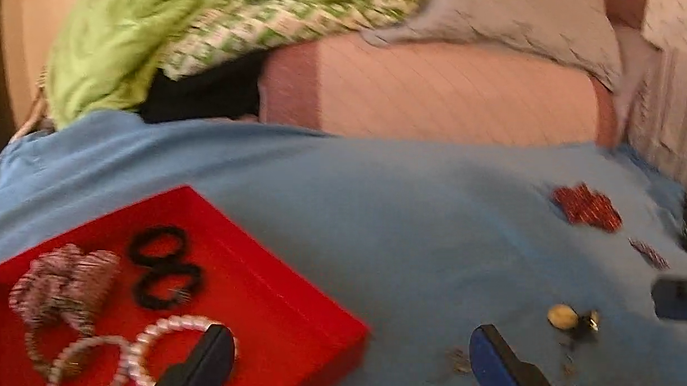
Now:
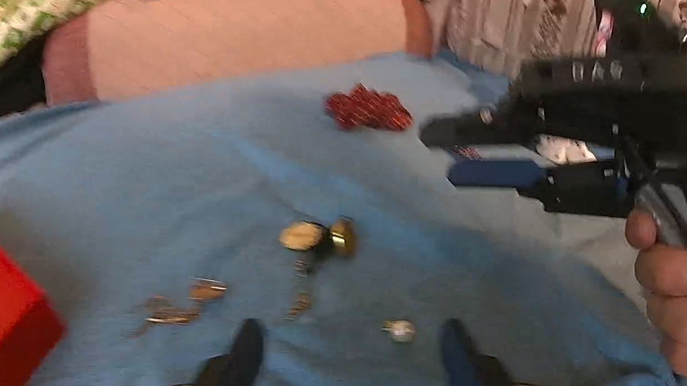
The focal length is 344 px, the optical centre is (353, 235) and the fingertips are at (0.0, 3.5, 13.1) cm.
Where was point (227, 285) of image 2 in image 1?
[515, 348]
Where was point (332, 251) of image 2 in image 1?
[584, 333]
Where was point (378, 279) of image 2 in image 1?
[613, 359]
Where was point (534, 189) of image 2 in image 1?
out of view
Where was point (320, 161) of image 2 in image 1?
[560, 250]
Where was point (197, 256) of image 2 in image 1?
[488, 319]
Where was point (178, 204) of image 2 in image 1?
[451, 264]
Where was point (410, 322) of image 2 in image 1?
out of view
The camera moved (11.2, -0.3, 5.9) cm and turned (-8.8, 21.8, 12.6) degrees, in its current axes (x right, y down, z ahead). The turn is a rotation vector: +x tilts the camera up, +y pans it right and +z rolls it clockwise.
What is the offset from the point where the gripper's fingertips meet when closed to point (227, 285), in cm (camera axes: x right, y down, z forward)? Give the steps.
Same point in image 1: (515, 348)
Lens distortion: too large to triangulate
Depth by eye: about 19.4 cm
Right of the camera: about -7.5 cm
Down from the camera: about 3.0 cm
From the fingertips = (right, down, depth) - fingertips = (-7.5, 3.0, 19.4) - (0.0, 3.5, 13.1) = (-7.5, -0.5, 6.3) cm
Between the fingers? no
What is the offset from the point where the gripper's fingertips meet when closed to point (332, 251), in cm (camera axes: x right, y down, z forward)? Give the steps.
Same point in image 1: (584, 333)
Lens distortion: too large to triangulate
Depth by eye: about 22.6 cm
Right of the camera = (x - centre x) * depth / focal length = (332 - 353) * 22.6 / 344 = -1.4 cm
Down from the camera = (y - centre y) * depth / focal length = (251 - 235) * 22.6 / 344 = 1.1 cm
From the fingertips = (right, down, depth) - fingertips = (-1.4, 1.1, 22.6) - (0.0, 3.5, 13.1) = (-1.4, -2.4, 9.5) cm
Between the fingers? no
